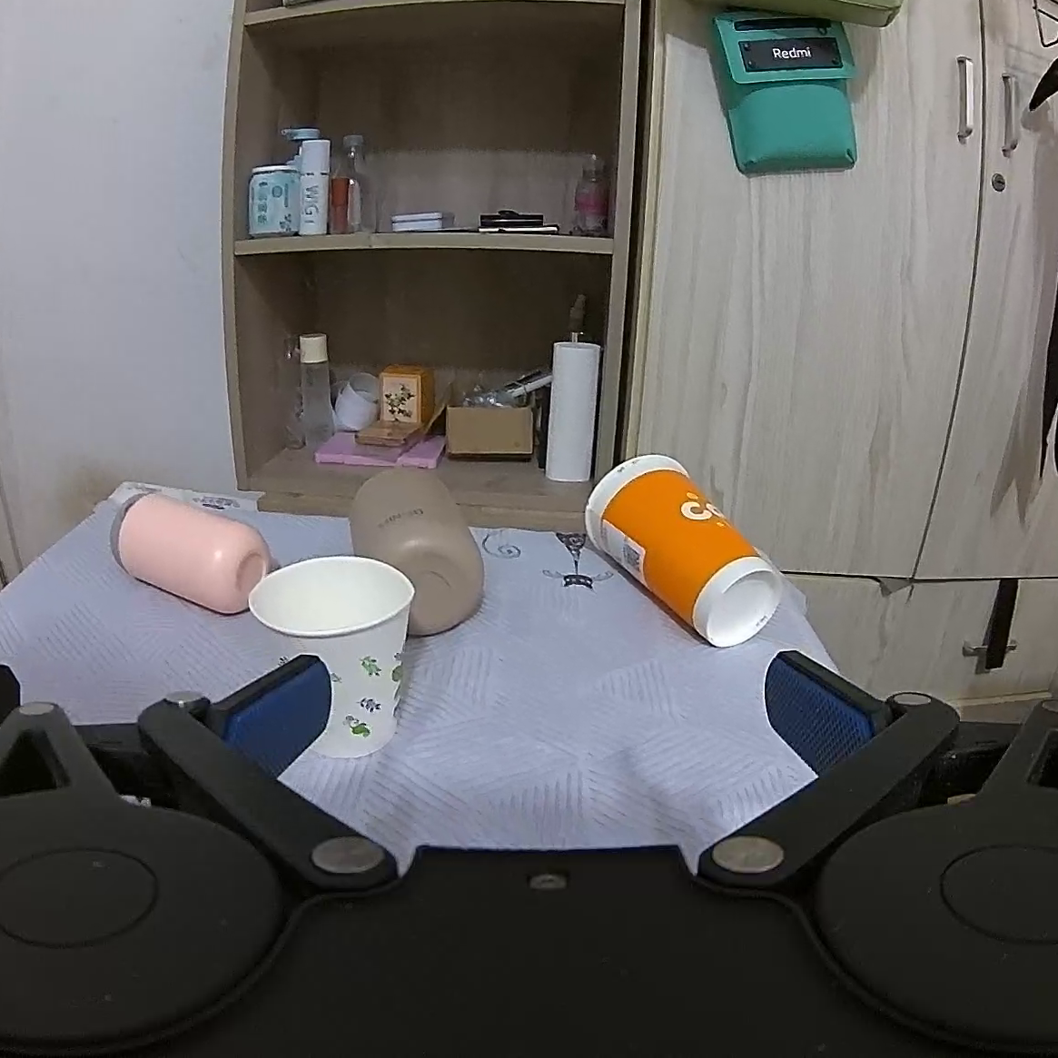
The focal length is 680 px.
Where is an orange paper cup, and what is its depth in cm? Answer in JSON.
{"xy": [647, 514], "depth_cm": 44.9}
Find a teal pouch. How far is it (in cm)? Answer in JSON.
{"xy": [783, 72], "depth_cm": 52.8}
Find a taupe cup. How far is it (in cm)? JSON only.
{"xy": [405, 519], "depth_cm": 38.4}
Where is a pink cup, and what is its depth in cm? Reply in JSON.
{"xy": [178, 548], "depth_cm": 38.7}
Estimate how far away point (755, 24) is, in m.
0.51
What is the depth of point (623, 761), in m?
0.31
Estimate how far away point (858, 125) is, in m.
0.58
